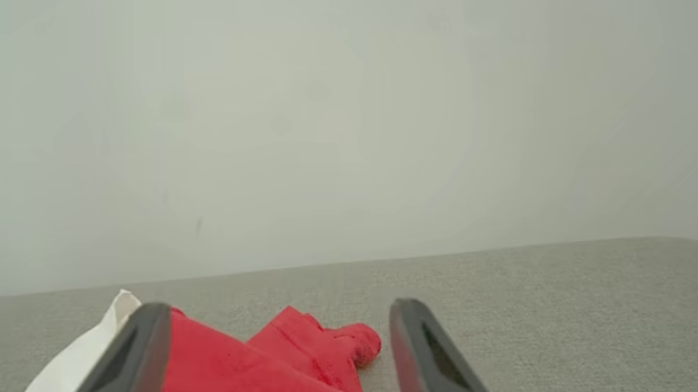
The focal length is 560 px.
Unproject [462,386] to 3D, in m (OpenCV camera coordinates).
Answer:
(0.019, 0.031, 0.088)

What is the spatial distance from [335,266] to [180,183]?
0.246 meters

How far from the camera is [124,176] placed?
0.623 meters

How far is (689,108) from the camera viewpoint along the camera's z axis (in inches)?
24.64

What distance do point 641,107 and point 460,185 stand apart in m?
0.197

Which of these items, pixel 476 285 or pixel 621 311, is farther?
pixel 476 285

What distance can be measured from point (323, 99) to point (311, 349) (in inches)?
14.30

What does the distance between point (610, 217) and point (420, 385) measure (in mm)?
632

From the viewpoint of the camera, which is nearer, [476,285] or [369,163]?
[476,285]

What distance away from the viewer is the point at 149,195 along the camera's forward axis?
2.065 feet

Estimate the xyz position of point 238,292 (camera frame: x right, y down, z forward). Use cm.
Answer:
(-8.9, 7.7, 43.8)

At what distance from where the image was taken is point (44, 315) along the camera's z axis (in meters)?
0.420

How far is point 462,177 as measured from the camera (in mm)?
637

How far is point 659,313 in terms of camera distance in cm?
36.6

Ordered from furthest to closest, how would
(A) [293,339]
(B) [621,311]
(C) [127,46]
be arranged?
(C) [127,46] → (B) [621,311] → (A) [293,339]

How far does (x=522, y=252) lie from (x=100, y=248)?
1.552 feet

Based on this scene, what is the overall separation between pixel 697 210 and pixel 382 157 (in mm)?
359

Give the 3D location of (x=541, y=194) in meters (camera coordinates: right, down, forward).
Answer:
(0.214, 0.000, 0.644)

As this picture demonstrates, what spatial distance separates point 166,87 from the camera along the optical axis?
60.3cm

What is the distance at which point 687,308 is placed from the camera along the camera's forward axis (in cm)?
37.2

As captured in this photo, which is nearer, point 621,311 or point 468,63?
point 621,311

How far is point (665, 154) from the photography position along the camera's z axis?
0.637 metres

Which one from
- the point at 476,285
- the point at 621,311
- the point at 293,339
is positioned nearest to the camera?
the point at 293,339
